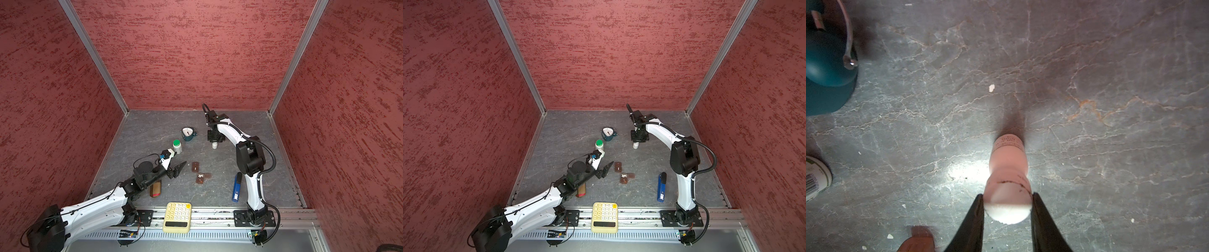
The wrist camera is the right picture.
- Using the camera on my hand, how far up or down is the small white bottle at (x=1007, y=156) from where I point? Give it in millimetres.
- The small white bottle at (x=1007, y=156) is 14 millimetres up.
- Would the small white bottle at (x=1007, y=156) remain out ahead of the end effector after it moves 49 millimetres forward? Reply YES or NO.
- NO
- How far do I shift left or right to line up with the small white bottle at (x=1007, y=156)? Give it in millimetres.
- Estimate: 3 millimetres right.
